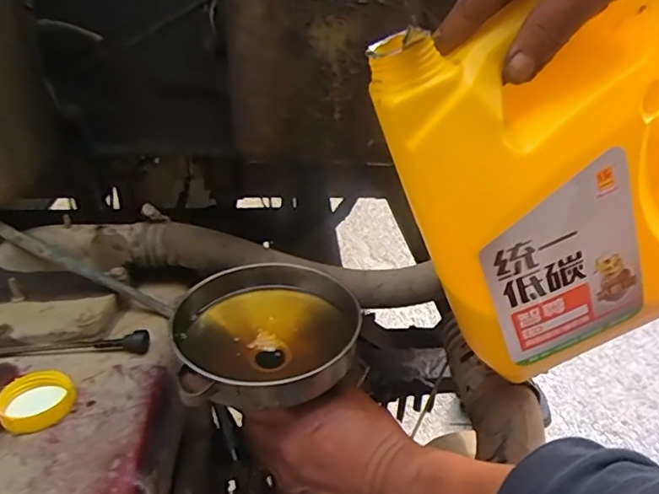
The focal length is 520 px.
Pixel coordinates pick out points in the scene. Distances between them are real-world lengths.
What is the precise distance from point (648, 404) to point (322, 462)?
53.28 inches

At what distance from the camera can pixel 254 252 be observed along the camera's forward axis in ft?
1.701

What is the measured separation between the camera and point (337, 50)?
425mm

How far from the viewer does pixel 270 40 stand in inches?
16.36

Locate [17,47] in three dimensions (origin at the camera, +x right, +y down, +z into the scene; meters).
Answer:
(-0.247, -0.159, 0.437)

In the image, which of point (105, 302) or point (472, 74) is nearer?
point (472, 74)

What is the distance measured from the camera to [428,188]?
326 mm

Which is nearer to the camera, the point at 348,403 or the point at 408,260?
the point at 348,403

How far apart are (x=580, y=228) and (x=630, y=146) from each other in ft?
0.200

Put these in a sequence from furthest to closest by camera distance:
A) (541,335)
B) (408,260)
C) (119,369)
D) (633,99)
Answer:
(408,260) → (119,369) → (541,335) → (633,99)

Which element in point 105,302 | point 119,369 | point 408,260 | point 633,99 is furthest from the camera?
point 408,260

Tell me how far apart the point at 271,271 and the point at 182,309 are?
80 millimetres

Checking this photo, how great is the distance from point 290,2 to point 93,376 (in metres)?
0.324

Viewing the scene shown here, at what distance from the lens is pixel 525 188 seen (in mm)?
325

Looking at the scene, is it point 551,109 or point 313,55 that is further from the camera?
point 313,55

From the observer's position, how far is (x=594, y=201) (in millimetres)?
331

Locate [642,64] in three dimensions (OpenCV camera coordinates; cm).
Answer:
(19.1, -11.2, 30.5)

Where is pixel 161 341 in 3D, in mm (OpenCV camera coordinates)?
(-140, 80, 452)

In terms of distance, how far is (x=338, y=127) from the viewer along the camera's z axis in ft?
1.516

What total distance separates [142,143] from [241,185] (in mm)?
596

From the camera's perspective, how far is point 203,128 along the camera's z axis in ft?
1.676

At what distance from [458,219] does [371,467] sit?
18.4 centimetres

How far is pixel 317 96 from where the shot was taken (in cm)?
44.3
